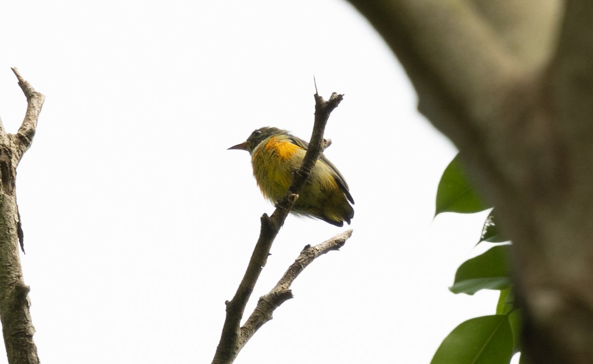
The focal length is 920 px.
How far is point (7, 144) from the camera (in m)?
0.567
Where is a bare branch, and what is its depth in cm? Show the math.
Pixel: (287, 283)
Endpoints: (242, 343), (351, 229)
Span in the image = √((351 − 242)² + (343 − 229)²) = 158 px
Actual span ≈ 9.6 cm
Depth = focal length × actual span / span in the image = 920 × 9.6 / 158 = 55.9 cm
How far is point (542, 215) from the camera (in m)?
0.324
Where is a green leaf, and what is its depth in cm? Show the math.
Pixel: (477, 342)
Endpoints: (432, 357), (512, 333)
Span in the image = √((512 − 432)² + (357 − 333)²) = 84 px
Actual span ≈ 4.2 cm
Depth = focal length × actual span / span in the image = 920 × 4.2 / 84 = 46.0 cm
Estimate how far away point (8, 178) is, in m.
0.558
